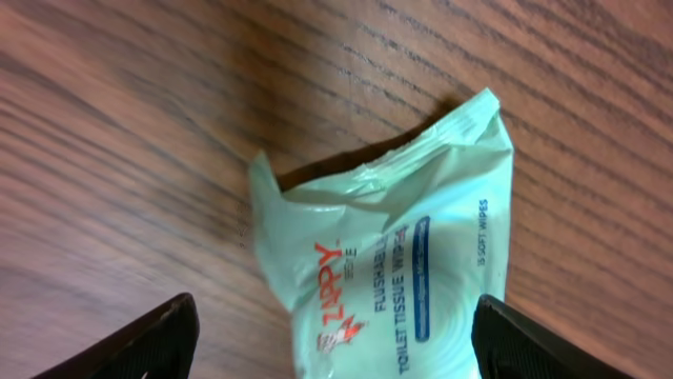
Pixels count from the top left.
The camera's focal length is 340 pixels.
straight-line distance pixel (552,22) to pixel (110,316) (cm): 18.1
range to pixel (204,32) (cm): 9.7
pixel (110,316) observed depth (cm): 12.0
